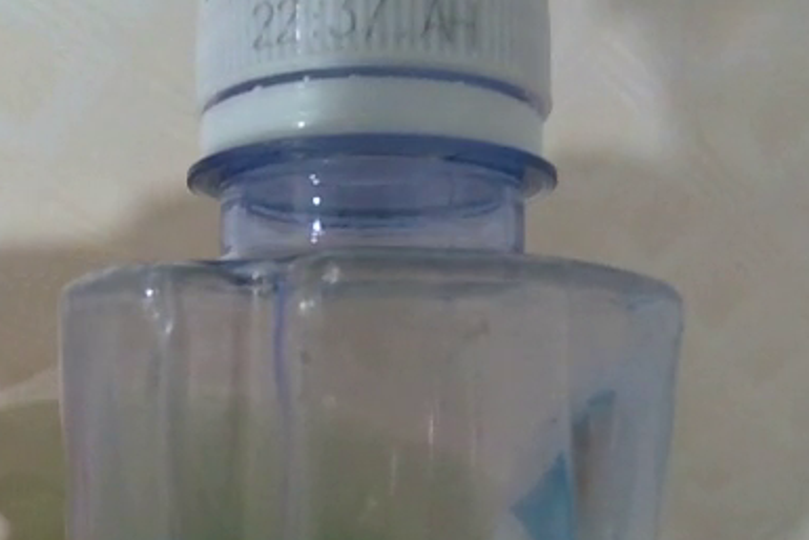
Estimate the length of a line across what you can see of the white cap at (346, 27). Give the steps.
Physical size ≈ 2.8 cm
Edges: (200, 27), (547, 29)
Size in pixels = √((547 − 200)² + (29 − 27)²) = 347 px
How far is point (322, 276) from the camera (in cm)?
5.5
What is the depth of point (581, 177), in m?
0.258
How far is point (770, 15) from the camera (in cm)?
23.1
